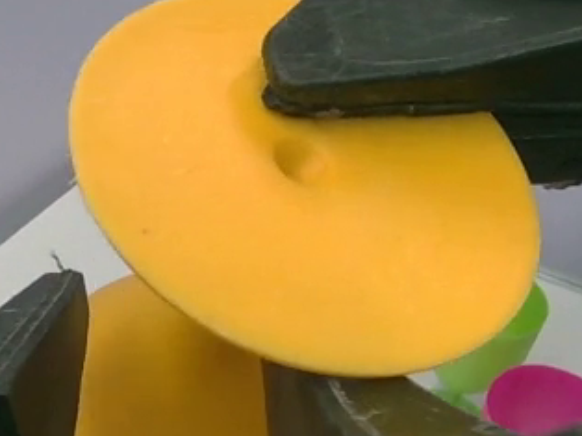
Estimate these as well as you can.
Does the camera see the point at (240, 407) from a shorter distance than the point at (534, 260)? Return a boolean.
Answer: false
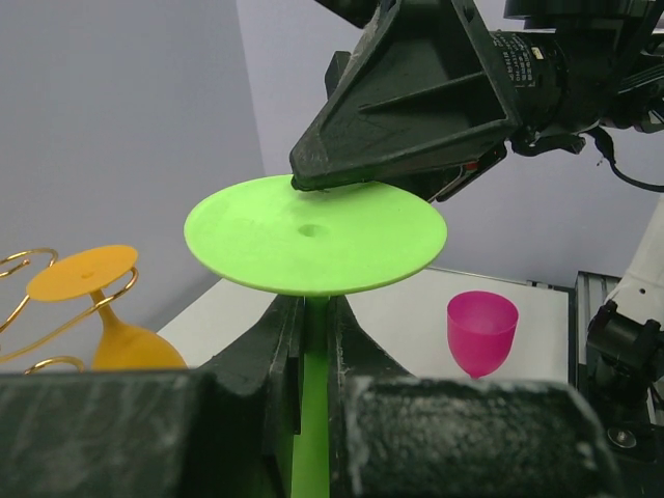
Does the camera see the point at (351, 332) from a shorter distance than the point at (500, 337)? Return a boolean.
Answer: true
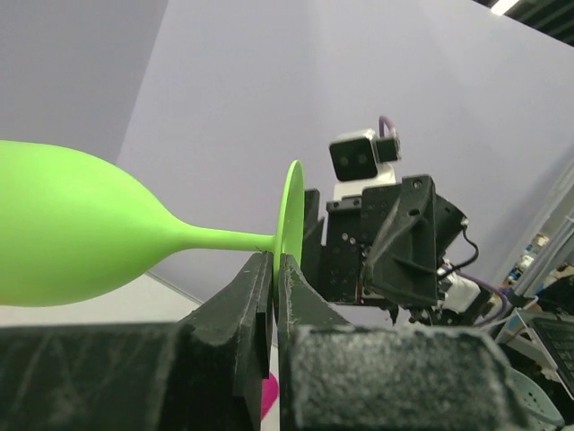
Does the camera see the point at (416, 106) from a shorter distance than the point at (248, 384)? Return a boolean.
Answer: false
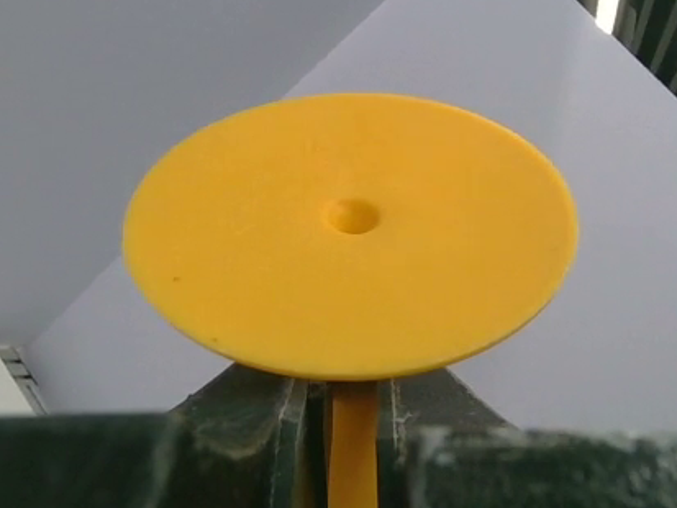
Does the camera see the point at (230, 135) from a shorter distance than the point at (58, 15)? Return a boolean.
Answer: true
